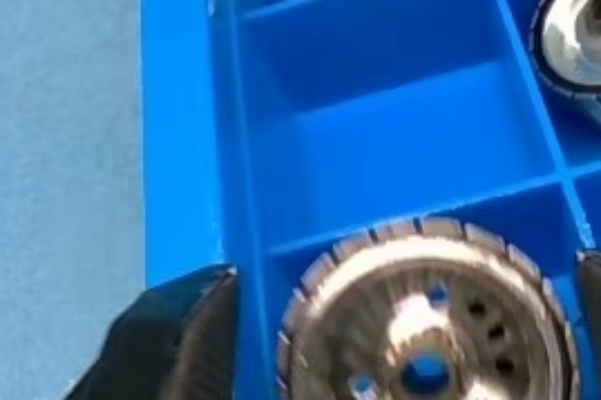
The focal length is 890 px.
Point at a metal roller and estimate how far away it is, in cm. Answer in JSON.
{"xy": [430, 394], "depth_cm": 13.3}
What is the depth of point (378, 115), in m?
0.20
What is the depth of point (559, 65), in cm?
17.0
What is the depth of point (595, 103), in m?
0.17
